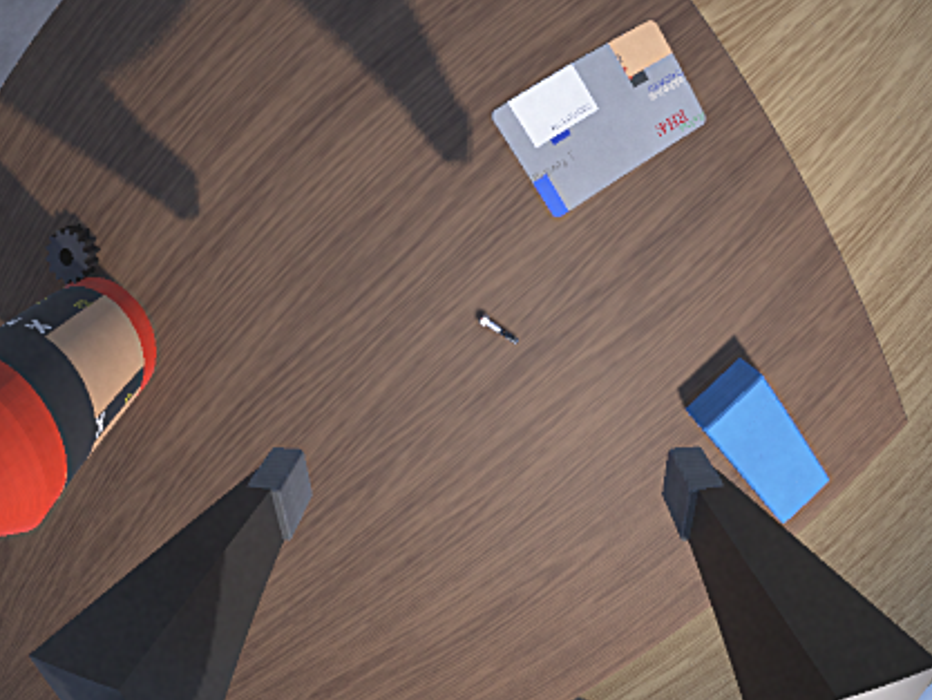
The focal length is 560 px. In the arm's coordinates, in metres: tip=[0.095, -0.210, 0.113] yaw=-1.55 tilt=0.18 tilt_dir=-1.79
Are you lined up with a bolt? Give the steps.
Bolt: pixel (486, 320)
Spot straight below the gripper: (449, 334)
Gap right in the picture ≈ 0.016 m
Gap up in the picture ≈ 0.007 m
Picture right, in the arm's axes = (cos(yaw), sin(yaw)) = (cos(-1.55), sin(-1.55)) = (0.021, -1.000)
Picture up, in the arm's axes = (-sin(yaw), cos(yaw)) = (1.000, 0.021)
Move = gap right · picture right + gap up · picture up = 0.016 · (0.021, -1.000) + 0.007 · (1.000, 0.021) = (0.007, -0.016) m
New position = tip + move = (0.095, -0.210) + (0.007, -0.016) = (0.102, -0.226) m
Distance to move = √(0.007² + (-0.016)²) = 0.017 m
Lined up (within 0.02 m)? 0.017 < 0.02, so yes
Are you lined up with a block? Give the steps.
Block: pixel (758, 439)
Spot straight below the gripper: (449, 334)
Gap right in the picture ≈ 0.159 m
Gap up in the picture ≈ -0.064 m
Picture right, in the arm's axes = (cos(yaw), sin(yaw)) = (cos(-1.55), sin(-1.55)) = (0.021, -1.000)
Picture up, in the arm's axes = (-sin(yaw), cos(yaw)) = (1.000, 0.021)
Move = gap right · picture right + gap up · picture up = 0.159 · (0.021, -1.000) + (-0.064) · (1.000, 0.021) = (-0.061, -0.160) m
New position = tip + move = (0.095, -0.210) + (-0.061, -0.160) = (0.034, -0.370) m
Distance to move = √((-0.061)² + (-0.160)²) = 0.171 m
Lined up (within 0.02 m)? 0.171 ≥ 0.02, so no
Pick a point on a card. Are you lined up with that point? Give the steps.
Card: pixel (600, 117)
Spot straight below the gripper: (449, 334)
Gap right in the picture ≈ 0.067 m
Gap up in the picture ≈ 0.096 m
Picture right, in the arm's axes = (cos(yaw), sin(yaw)) = (cos(-1.55), sin(-1.55)) = (0.021, -1.000)
Picture up, in the arm's axes = (-sin(yaw), cos(yaw)) = (1.000, 0.021)
Move = gap right · picture right + gap up · picture up = 0.067 · (0.021, -1.000) + 0.096 · (1.000, 0.021) = (0.097, -0.065) m
New position = tip + move = (0.095, -0.210) + (0.097, -0.065) = (0.192, -0.275) m
Distance to move = √(0.097² + (-0.065)²) = 0.117 m
Lined up (within 0.02 m)? 0.117 ≥ 0.02, so no
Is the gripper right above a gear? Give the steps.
Gear: pixel (63, 253)
Spot straight below the gripper: (449, 334)
Gap right in the picture ≈ -0.177 m
Gap up in the picture ≈ 0.053 m
Picture right, in the arm's axes = (cos(yaw), sin(yaw)) = (cos(-1.55), sin(-1.55)) = (0.021, -1.000)
Picture up, in the arm's axes = (-sin(yaw), cos(yaw)) = (1.000, 0.021)
Move = gap right · picture right + gap up · picture up = -0.177 · (0.021, -1.000) + 0.053 · (1.000, 0.021) = (0.049, 0.178) m
New position = tip + move = (0.095, -0.210) + (0.049, 0.178) = (0.144, -0.032) m
Distance to move = √(0.049² + 0.178²) = 0.185 m
Lined up (within 0.02 m)? 0.185 ≥ 0.02, so no
